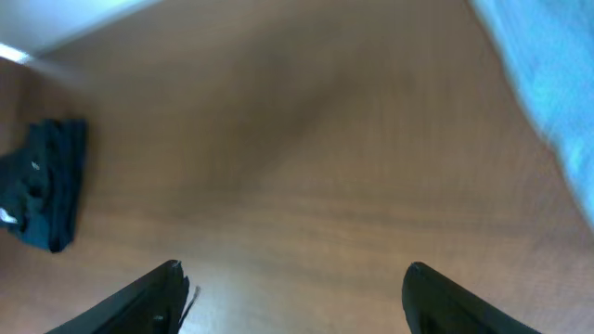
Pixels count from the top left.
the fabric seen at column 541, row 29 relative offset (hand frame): Right by 0.21 m, up by 0.07 m, forward by 0.21 m
